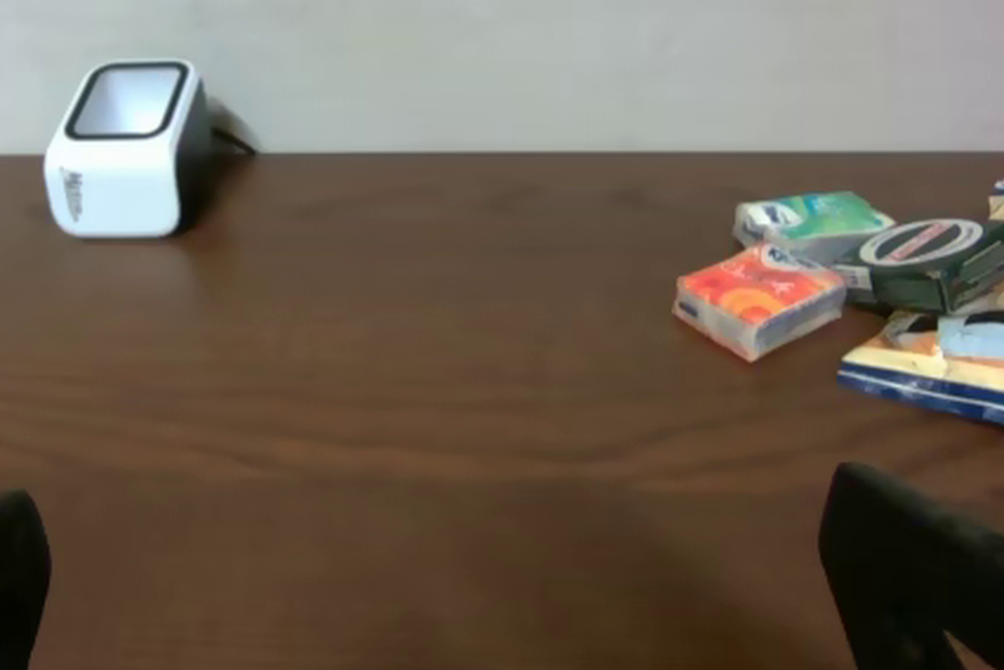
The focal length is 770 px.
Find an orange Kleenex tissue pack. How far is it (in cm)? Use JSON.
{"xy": [764, 296], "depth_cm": 38.0}
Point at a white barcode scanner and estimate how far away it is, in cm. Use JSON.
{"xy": [130, 145], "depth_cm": 48.5}
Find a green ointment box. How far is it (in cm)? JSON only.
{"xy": [932, 263], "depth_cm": 37.2}
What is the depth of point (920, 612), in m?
0.08
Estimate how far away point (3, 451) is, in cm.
34.8
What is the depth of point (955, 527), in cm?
7.7
